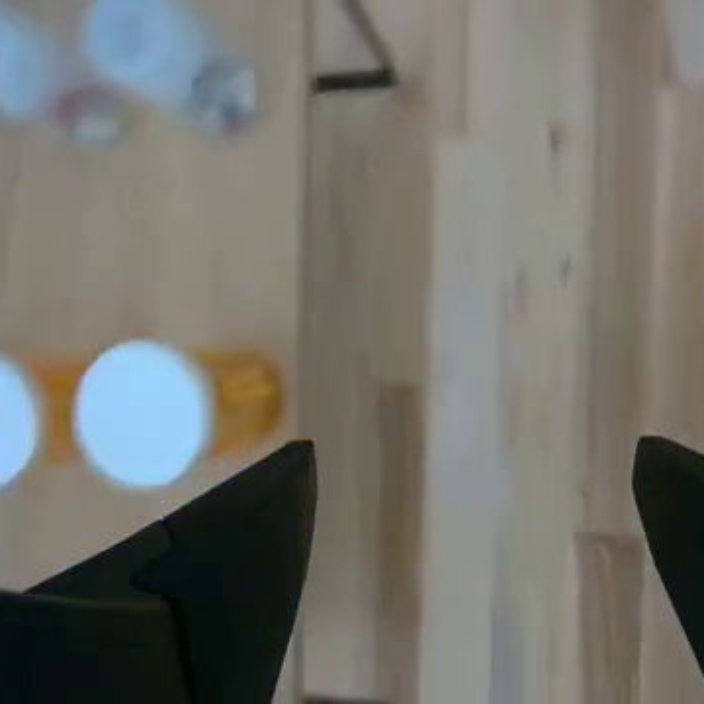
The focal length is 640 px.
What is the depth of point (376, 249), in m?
0.399
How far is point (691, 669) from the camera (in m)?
0.365
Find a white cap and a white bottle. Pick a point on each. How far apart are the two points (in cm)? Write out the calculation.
White cap: at (143, 417), depth ≈ 18.9 cm
White bottle: at (157, 55), depth ≈ 20.1 cm
Difference across the image ≈ 11.5 cm
Depth difference = 20.1 - 18.9 = 1.2 cm
Straight-line distance = sqrt(difference across the image^2 + depth difference^2) = sqrt(11.5^2 + 1.2^2) = 11.6 cm
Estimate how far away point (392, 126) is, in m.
0.396
